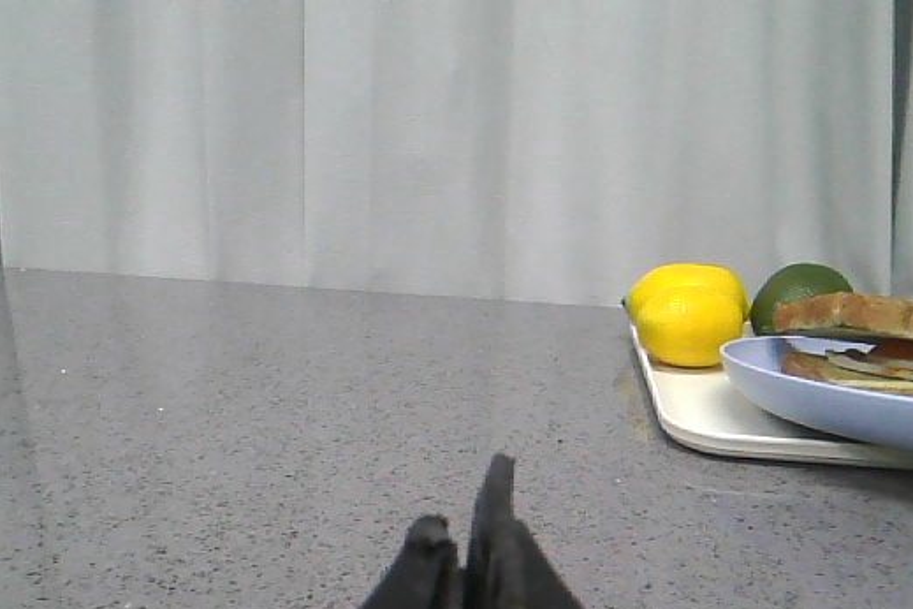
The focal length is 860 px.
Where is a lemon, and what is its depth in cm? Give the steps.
Pixel: (685, 324)
Endpoints: (638, 317), (739, 334)
Span in the image = √((739 - 638)² + (334 - 317)²) = 102 px
Real span ≈ 6.8 cm
Depth = focal length · real span / span in the image = 860 · 6.8 / 102 = 57.3 cm
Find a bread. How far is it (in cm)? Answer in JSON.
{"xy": [831, 315], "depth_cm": 45.3}
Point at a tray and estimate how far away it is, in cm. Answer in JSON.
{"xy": [706, 414], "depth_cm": 51.0}
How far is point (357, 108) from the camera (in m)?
0.747
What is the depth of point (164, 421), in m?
0.466
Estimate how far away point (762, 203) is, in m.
0.758
